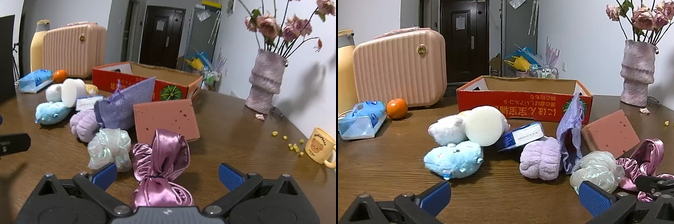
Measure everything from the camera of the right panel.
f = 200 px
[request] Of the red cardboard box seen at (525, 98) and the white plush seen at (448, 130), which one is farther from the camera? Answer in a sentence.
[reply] Of the pair the white plush seen at (448, 130) and the red cardboard box seen at (525, 98), the one farther out is the red cardboard box.
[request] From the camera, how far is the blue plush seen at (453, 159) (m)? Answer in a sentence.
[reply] The z-distance from the camera to the blue plush seen at (453, 159) is 0.260 m.
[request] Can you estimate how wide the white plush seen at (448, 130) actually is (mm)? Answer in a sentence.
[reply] To grasp the white plush seen at (448, 130), the gripper must open about 43 mm.
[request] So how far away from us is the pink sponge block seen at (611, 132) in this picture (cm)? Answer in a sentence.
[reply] The pink sponge block seen at (611, 132) is at a depth of 30.5 cm.
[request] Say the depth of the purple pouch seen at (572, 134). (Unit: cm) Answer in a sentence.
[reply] The purple pouch seen at (572, 134) lies at roughly 26.0 cm from the camera.
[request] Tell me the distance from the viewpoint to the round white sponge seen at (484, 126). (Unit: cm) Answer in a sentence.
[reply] The camera sees the round white sponge seen at (484, 126) at a depth of 30.1 cm.
